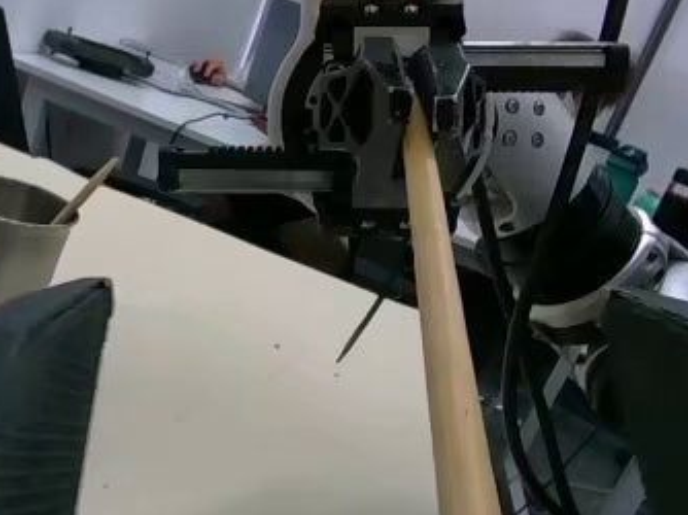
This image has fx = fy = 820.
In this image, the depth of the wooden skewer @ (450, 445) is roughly 8.4 cm.
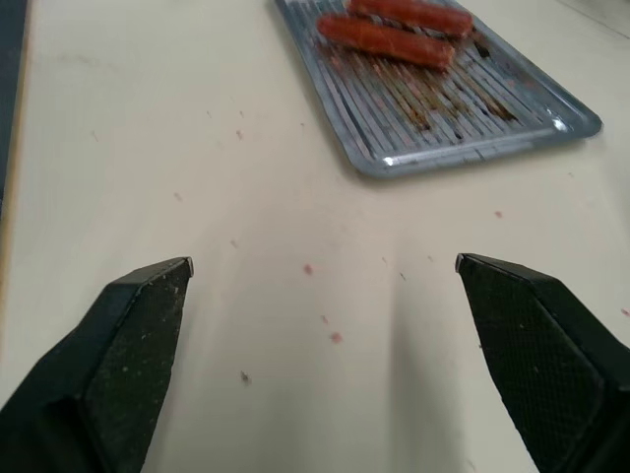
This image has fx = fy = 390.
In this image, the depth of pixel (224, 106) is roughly 22.6 cm.
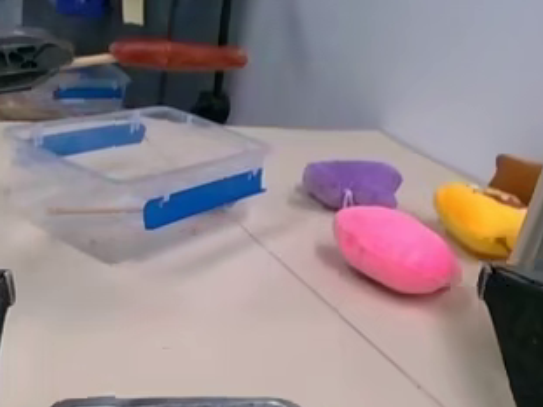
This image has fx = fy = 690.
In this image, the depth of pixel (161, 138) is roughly 68.1 cm.
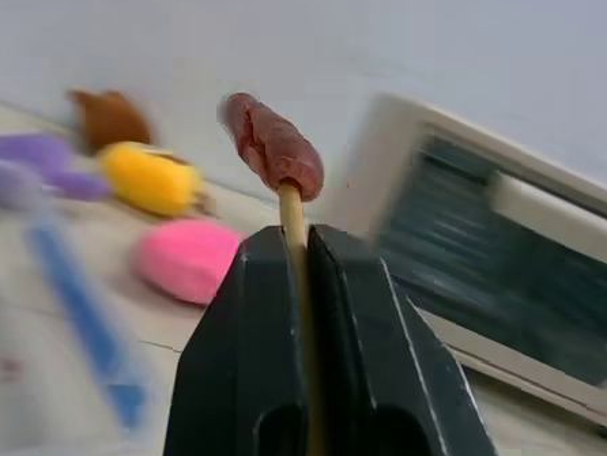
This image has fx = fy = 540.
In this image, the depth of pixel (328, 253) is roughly 8.2 cm.
